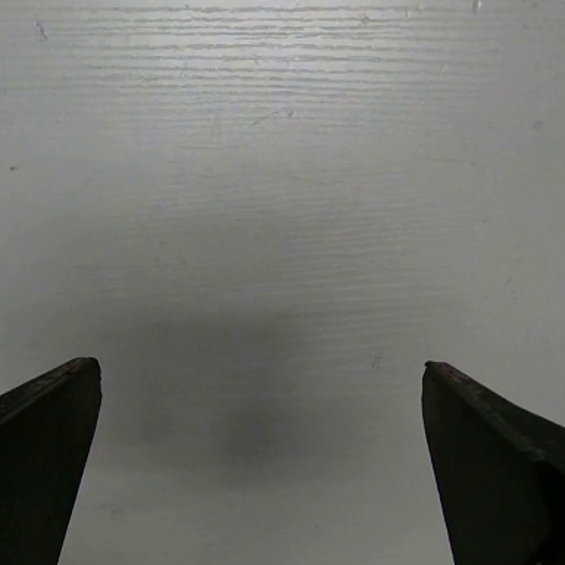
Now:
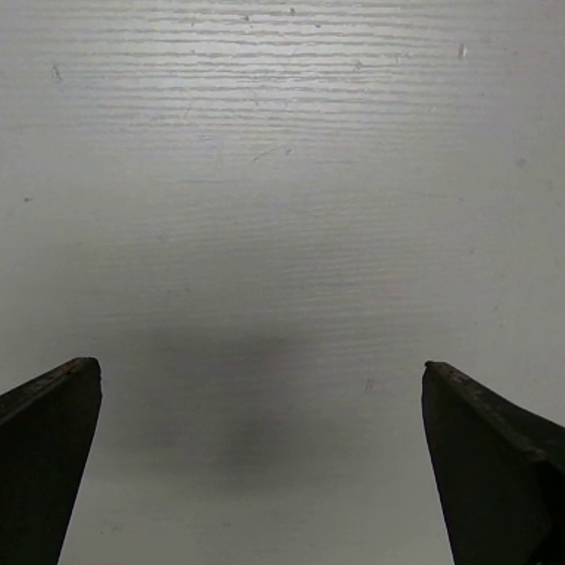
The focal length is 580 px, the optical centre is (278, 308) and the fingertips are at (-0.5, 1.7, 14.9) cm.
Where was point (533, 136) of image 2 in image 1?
[551, 95]
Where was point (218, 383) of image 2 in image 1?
[218, 363]
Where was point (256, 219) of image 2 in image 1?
[257, 188]
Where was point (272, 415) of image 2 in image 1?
[275, 397]
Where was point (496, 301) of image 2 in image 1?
[508, 272]
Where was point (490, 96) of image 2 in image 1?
[506, 52]
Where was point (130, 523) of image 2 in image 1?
[129, 511]
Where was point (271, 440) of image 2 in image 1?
[274, 424]
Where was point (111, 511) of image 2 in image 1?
[110, 494]
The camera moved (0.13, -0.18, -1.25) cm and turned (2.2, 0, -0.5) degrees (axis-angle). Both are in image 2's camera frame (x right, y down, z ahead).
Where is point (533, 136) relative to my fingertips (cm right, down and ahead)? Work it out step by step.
Same point in image 1: (551, 95)
Lens distortion: small, but the point shifts too little to triangulate reliably
Estimated depth ~ 25.1 cm
Right of the camera = (x - centre x) * depth / focal length = (533 - 278) * 25.1 / 580 = 11.0 cm
Down from the camera = (y - centre y) * depth / focal length = (136 - 308) * 25.1 / 580 = -7.4 cm
Offset = (right, down, depth) - fingertips = (11.0, -7.4, 25.1) - (-0.5, 1.7, 14.9) = (11.5, -9.1, 10.2) cm
Between the fingers? no
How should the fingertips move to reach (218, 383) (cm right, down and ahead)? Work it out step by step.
Same point in image 1: (218, 363)
Lens distortion: small
With the camera's turn undone = (218, 363) rotated by (-2.2, 0, 0.5) degrees = (217, 385)
Shift in y = 385 - 383 = 2 px, too small to triangulate
Estimated depth ~ 26.8 cm
Right of the camera = (x - centre x) * depth / focal length = (218 - 278) * 26.8 / 580 = -2.8 cm
Down from the camera = (y - centre y) * depth / focal length = (383 - 308) * 26.8 / 580 = 3.5 cm
Offset = (right, down, depth) - fingertips = (-2.8, 3.5, 26.8) - (-0.5, 1.7, 14.9) = (-2.3, 1.8, 11.9) cm
Between the fingers? no
